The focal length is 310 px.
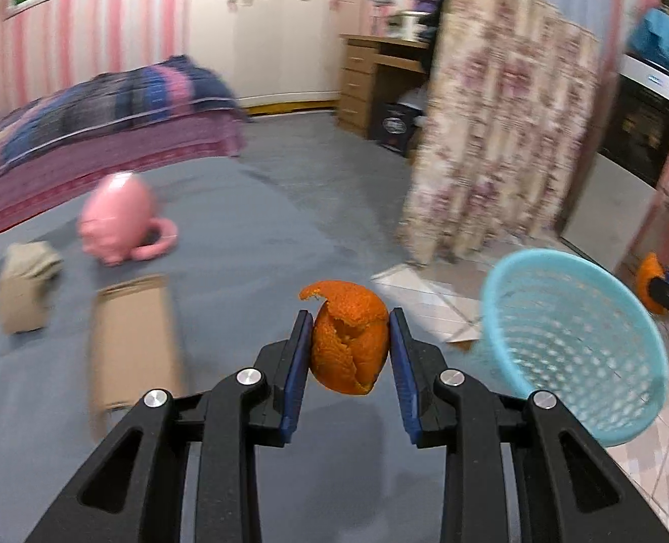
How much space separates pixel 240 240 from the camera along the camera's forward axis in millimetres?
301

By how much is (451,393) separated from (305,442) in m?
0.13

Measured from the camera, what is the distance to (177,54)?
2.09m

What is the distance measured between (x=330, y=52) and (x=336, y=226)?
2041 mm

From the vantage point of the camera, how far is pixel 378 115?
191.7cm

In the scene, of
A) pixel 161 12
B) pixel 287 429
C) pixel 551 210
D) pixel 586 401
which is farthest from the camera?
pixel 161 12

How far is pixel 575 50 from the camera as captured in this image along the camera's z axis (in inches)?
24.47

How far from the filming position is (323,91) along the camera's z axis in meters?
2.51

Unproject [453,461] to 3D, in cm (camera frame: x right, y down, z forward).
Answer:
(2.4, 4.1, 5.4)

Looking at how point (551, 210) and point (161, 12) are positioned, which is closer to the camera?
point (551, 210)

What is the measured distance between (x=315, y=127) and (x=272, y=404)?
2397 mm

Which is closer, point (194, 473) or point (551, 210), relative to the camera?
point (194, 473)

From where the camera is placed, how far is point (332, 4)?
77.25 inches

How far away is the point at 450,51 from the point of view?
0.59 metres

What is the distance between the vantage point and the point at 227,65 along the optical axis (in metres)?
1.95

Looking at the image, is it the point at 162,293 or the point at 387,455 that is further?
the point at 162,293

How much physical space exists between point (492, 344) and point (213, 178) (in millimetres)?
382

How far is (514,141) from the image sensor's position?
0.79 meters

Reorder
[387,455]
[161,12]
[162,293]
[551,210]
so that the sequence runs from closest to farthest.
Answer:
[387,455]
[162,293]
[551,210]
[161,12]

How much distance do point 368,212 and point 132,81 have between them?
1.28m

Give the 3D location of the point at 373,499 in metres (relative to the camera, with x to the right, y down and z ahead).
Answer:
(0.020, 0.134, 0.145)

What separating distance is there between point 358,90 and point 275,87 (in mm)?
830

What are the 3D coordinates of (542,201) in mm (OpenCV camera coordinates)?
(847, -267, 1044)
